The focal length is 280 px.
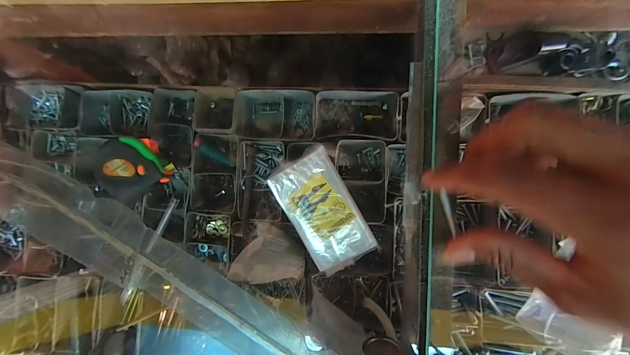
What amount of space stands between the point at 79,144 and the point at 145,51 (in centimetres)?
100.3

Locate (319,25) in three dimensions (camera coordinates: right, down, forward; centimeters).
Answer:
(0.3, -12.0, 22.2)

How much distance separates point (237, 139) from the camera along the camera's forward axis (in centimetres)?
34.5

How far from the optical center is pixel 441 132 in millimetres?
183

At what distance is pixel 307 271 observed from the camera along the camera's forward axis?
33.6 centimetres

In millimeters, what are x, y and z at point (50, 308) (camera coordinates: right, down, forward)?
(-348, 172, 368)

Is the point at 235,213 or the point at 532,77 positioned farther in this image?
the point at 235,213

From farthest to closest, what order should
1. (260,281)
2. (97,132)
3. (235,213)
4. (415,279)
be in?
(97,132) > (235,213) > (260,281) > (415,279)

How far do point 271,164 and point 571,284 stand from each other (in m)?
0.289

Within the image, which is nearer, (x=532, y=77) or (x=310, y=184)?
(x=532, y=77)

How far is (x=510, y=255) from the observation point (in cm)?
14.6

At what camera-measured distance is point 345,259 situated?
0.315 meters

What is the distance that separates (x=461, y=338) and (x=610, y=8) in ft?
1.048

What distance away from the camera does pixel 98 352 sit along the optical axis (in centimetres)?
35.8

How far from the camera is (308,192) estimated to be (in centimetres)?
30.9

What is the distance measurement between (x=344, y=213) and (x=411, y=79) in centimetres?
16.1

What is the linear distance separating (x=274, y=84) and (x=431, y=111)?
100.2 centimetres

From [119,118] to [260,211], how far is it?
0.746 feet

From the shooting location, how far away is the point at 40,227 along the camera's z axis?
374 millimetres

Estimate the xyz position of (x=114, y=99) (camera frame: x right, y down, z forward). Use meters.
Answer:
(-0.257, -0.100, 0.360)

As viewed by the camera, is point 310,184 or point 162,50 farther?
point 162,50

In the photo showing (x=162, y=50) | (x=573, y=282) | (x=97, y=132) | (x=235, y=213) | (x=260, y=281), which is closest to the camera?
(x=573, y=282)

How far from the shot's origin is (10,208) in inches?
14.32
